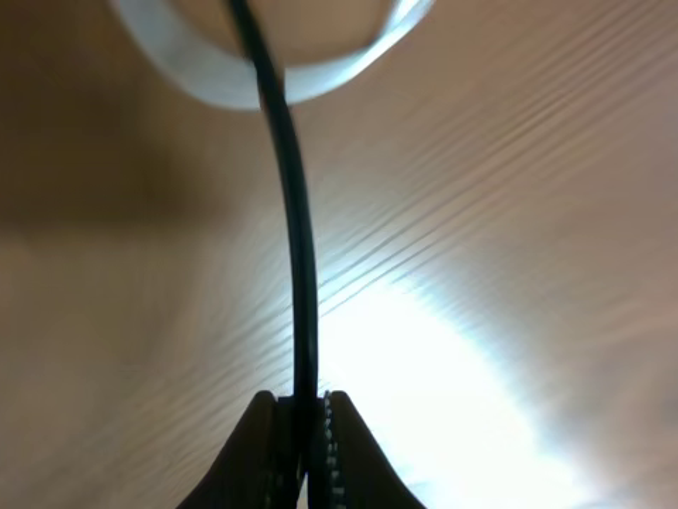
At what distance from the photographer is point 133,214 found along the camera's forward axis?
151 mm

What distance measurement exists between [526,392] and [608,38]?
0.485 feet

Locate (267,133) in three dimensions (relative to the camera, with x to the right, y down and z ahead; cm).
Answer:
(-2.5, -4.2, 15.8)

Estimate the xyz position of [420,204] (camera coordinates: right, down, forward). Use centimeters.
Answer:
(3.0, -1.9, 17.8)

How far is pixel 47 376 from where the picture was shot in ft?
0.505

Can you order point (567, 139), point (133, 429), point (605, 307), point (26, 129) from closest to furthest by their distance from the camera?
1. point (26, 129)
2. point (133, 429)
3. point (567, 139)
4. point (605, 307)

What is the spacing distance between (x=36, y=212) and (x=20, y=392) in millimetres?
65

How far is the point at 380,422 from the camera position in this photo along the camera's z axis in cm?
19.2

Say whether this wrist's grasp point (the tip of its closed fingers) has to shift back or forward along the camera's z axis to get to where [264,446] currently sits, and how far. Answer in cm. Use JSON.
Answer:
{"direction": "back", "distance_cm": 2.4}

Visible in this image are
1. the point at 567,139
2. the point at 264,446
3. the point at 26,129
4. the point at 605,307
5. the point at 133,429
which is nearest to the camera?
the point at 264,446

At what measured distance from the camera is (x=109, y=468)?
0.166 metres

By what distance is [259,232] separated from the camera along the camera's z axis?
164 mm

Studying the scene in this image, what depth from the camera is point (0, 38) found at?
132 mm

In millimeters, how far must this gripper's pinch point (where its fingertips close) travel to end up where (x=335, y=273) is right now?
84

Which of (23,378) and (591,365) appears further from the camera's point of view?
(591,365)

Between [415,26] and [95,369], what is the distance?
0.550ft

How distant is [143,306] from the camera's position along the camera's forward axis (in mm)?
158

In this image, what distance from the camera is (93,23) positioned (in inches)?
5.41

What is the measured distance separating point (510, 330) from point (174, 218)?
14.4 centimetres

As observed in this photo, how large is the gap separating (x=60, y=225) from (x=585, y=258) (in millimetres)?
206

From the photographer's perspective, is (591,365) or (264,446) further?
(591,365)

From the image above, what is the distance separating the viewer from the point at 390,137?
0.170 m

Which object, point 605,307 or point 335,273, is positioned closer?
point 335,273

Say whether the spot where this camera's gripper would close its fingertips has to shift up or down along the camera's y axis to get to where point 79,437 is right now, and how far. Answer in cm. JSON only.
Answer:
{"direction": "down", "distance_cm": 3.4}

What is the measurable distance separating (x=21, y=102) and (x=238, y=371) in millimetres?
116

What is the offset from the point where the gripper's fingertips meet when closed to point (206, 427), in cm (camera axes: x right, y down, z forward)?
(-4.3, 3.3, 7.8)

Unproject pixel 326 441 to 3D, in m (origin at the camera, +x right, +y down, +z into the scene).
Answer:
(-0.002, 0.033, 0.081)
